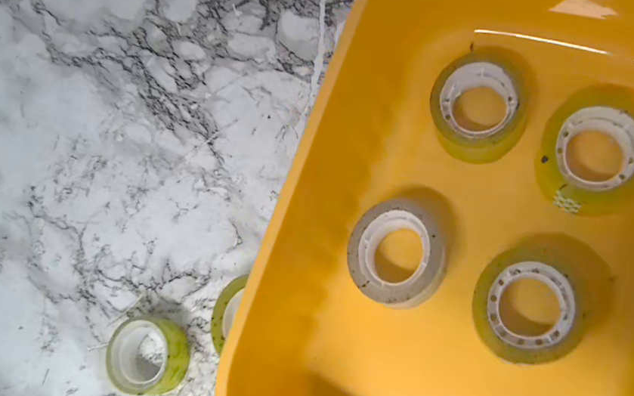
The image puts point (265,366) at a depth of 219 mm.
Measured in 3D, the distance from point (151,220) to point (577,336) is 240 mm.
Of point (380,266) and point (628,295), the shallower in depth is point (628,295).
